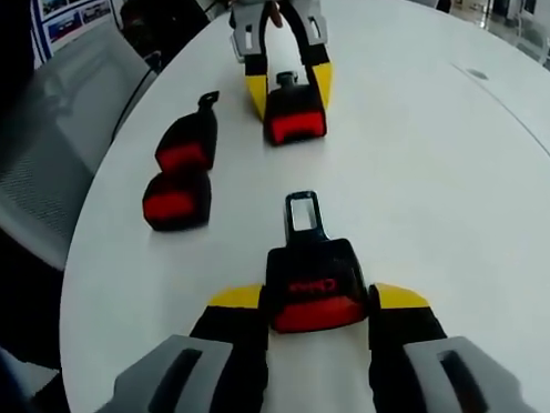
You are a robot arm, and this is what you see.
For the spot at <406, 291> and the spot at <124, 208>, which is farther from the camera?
The spot at <124, 208>
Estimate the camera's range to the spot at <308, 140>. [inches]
Approximately 8.0 inches
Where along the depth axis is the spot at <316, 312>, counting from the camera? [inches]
Approximately 3.9 inches
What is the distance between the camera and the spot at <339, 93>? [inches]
Approximately 9.6 inches
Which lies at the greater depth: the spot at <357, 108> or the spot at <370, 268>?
The spot at <357, 108>
